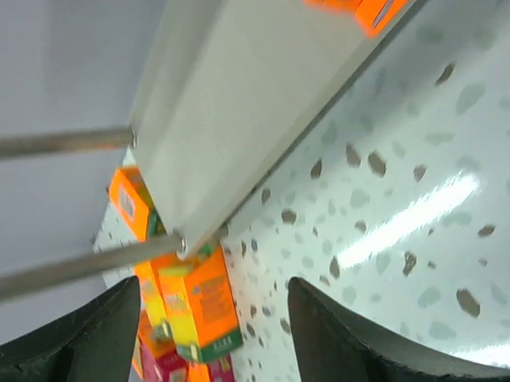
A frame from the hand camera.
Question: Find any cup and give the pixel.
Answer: No cup in view, so I can't say.

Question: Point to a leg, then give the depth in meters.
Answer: (35, 276), 0.363 meters

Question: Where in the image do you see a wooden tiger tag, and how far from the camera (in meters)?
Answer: This photo doesn't show any wooden tiger tag.

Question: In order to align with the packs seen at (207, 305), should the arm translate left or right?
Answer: left

